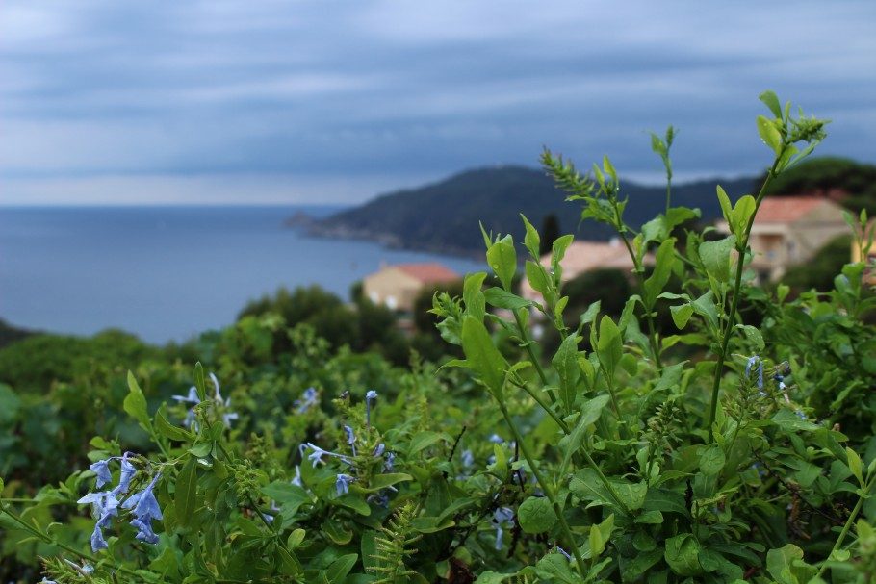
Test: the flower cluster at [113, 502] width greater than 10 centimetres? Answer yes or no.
No

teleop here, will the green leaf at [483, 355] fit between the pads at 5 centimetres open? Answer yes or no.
Yes

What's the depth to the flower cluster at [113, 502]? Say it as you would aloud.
Ninety-two centimetres

